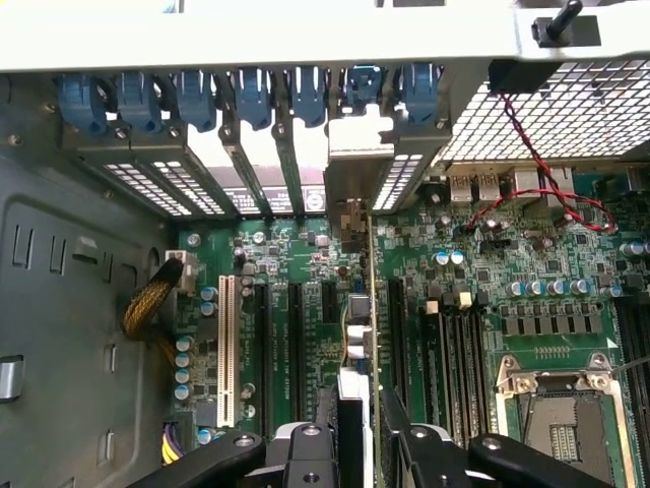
Q1. Estimate the camera's range to the motherboard near [508, 276].
A1. Approximately 252 mm.

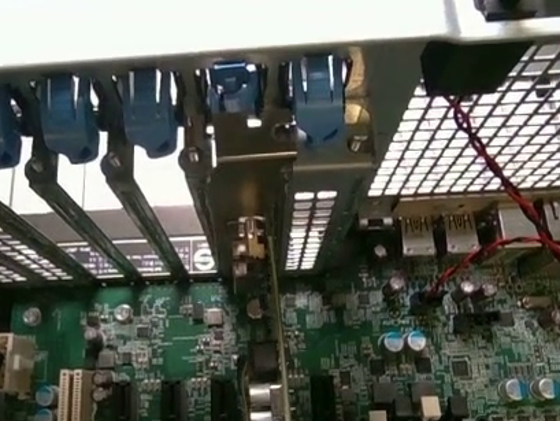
Q2. Estimate the camera's range to the point at [349, 147].
A2. Approximately 139 mm.

